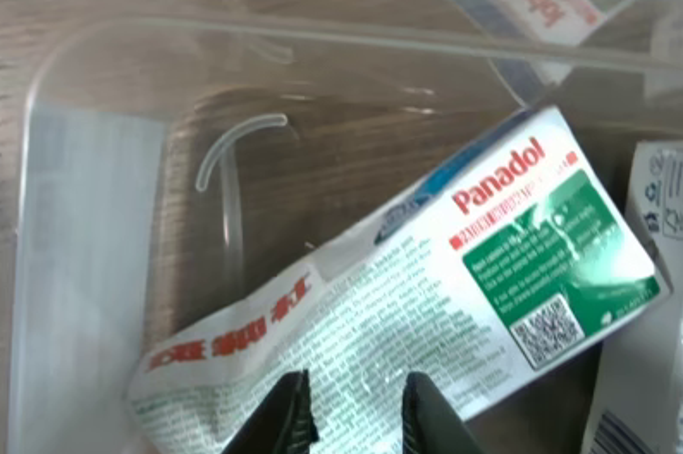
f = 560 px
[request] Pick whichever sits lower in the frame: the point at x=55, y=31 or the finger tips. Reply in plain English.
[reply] In the frame, the finger tips appear lower than the point at x=55, y=31.
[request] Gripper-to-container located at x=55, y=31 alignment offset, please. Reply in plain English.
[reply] Lining up the fingers on the container located at x=55, y=31 means moving them 8 cm to the left and 5 cm up.
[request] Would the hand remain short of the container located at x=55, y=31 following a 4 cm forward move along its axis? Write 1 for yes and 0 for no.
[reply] 1
